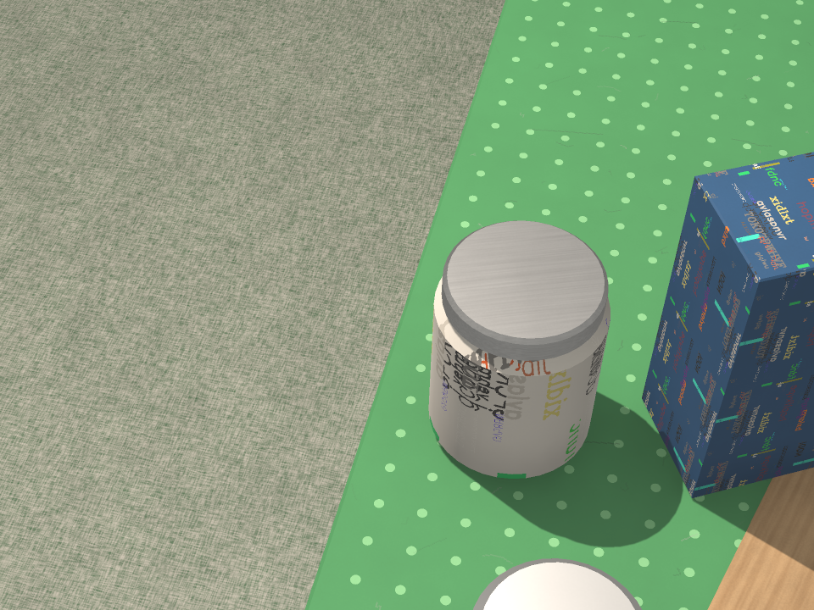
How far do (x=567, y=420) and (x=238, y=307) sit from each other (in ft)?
4.180

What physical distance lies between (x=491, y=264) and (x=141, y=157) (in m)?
1.518

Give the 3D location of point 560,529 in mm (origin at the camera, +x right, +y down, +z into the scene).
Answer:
(73, 106, 678)

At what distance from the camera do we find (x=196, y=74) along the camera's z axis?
7.245ft

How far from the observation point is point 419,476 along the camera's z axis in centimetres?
69.5

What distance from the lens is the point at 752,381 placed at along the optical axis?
0.624 meters

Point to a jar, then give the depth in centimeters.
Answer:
(517, 348), 61.8 centimeters

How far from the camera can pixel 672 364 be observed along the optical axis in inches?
26.62

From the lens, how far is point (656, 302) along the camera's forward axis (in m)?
0.771

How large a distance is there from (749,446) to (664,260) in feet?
0.509

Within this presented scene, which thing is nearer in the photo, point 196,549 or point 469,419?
point 469,419

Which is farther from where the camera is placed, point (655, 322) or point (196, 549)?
point (196, 549)

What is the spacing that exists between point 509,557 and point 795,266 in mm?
196

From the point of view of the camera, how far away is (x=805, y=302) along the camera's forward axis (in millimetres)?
589

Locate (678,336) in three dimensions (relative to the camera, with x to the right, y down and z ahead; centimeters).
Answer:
(12.6, 1.5, 66.2)

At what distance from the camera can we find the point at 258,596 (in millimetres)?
1623

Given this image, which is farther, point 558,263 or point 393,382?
point 393,382

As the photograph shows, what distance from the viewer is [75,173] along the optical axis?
206.2 centimetres
